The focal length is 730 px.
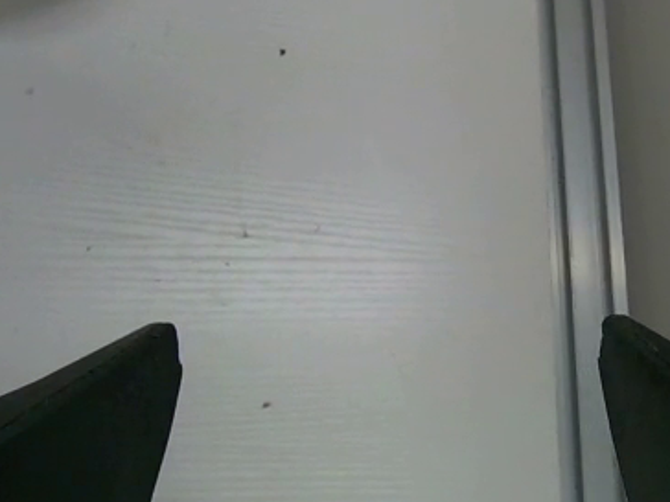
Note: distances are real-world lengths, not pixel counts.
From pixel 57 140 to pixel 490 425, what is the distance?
267 mm

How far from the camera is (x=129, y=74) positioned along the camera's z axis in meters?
0.38

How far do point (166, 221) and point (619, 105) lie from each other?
0.31m

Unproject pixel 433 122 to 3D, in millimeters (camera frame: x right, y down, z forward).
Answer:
(58, -75, 421)

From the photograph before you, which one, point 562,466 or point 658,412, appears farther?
point 562,466

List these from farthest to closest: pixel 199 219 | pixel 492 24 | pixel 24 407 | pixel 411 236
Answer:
pixel 492 24 > pixel 411 236 > pixel 199 219 > pixel 24 407

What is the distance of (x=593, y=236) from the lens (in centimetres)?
45.2

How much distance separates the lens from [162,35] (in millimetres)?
390

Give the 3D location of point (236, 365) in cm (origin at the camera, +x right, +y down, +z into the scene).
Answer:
(-4.8, 5.6, 36.7)

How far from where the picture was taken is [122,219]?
0.37 meters

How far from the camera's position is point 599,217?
17.99 inches

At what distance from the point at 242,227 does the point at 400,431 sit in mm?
134

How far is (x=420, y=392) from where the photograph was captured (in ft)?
1.27

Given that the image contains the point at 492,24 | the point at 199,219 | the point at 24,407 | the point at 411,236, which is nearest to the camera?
the point at 24,407

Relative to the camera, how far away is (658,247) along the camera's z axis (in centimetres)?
44.3

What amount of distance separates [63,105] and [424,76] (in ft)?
0.64

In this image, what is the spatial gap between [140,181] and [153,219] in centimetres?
2.1

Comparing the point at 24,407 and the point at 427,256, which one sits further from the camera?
the point at 427,256

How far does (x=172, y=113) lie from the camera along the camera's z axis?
1.259 feet

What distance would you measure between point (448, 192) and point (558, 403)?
139 mm

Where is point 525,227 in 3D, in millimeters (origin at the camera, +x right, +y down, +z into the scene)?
(113, -14, 423)

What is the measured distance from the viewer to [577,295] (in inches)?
17.18

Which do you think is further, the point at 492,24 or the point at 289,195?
the point at 492,24
